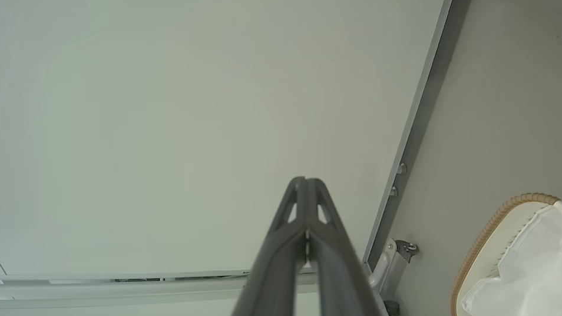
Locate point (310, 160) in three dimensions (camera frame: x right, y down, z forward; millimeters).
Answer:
(89, 6, 847)

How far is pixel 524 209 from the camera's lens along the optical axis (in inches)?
14.75

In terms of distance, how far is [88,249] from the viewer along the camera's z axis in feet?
3.018

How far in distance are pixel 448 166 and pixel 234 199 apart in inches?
24.47

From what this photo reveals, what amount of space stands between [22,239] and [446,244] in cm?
124.2

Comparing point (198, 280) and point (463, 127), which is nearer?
point (463, 127)

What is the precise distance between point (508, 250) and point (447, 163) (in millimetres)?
378

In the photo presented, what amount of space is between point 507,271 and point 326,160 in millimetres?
516

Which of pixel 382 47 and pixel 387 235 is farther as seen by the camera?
pixel 387 235

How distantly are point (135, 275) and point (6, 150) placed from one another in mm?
536

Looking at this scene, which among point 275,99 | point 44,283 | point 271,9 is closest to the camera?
point 271,9

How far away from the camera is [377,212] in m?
0.965

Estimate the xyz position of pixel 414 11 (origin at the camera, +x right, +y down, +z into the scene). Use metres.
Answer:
(0.306, -0.335, 0.665)

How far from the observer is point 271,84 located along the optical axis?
733 millimetres

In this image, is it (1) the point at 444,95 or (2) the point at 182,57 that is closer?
(2) the point at 182,57

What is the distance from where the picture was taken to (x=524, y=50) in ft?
1.799

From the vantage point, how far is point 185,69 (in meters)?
0.697

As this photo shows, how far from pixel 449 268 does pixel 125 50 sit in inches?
37.30

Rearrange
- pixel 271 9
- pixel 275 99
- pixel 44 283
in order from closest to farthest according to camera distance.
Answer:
pixel 271 9 → pixel 275 99 → pixel 44 283

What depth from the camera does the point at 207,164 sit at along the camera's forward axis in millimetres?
820

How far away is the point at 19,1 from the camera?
59.3 cm

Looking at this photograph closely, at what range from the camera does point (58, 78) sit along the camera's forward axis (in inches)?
26.35

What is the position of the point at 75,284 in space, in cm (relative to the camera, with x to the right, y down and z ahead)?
(-69.2, 42.5, 95.6)
